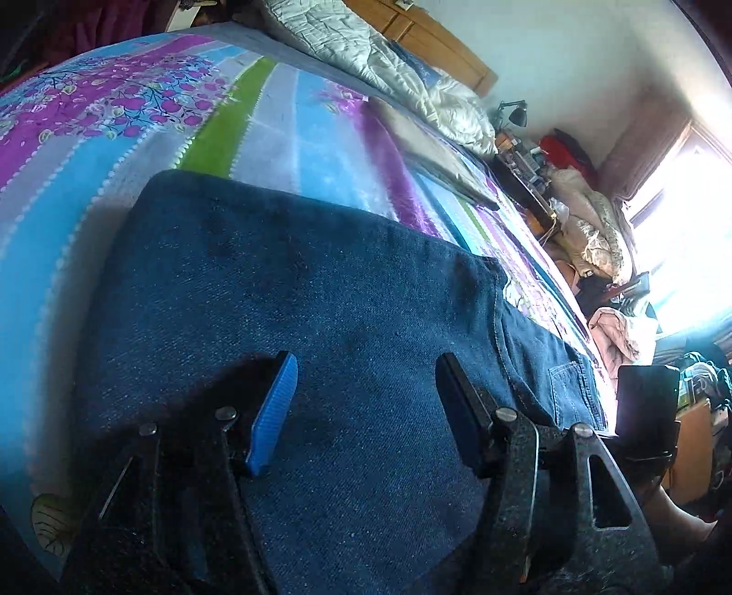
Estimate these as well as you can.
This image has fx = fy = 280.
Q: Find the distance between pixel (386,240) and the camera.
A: 22.4 centimetres
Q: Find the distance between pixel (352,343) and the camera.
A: 16.0 centimetres
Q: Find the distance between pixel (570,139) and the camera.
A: 152.4 centimetres
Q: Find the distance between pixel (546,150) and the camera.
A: 160.6 centimetres
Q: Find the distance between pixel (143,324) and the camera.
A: 9.8 centimetres
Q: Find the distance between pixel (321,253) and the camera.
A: 18.4 centimetres
